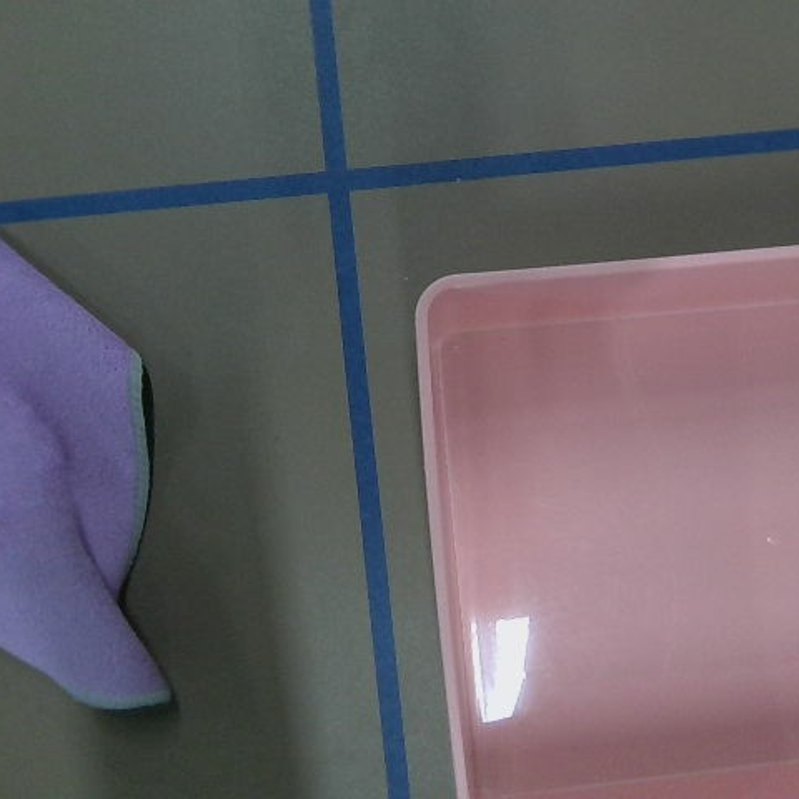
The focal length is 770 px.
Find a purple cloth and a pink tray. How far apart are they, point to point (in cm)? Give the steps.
Purple cloth: at (25, 470), depth ≈ 33.8 cm
Pink tray: at (698, 456), depth ≈ 36.7 cm
Offset across the image ≈ 30.5 cm
Depth offset = 36.7 - 33.8 = 2.9 cm
Straight-line distance = √(offset across the image² + depth offset²) = √(30.5² + 2.9²) = 30.6 cm
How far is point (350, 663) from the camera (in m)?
0.363
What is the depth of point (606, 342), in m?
0.366
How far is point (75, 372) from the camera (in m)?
0.348
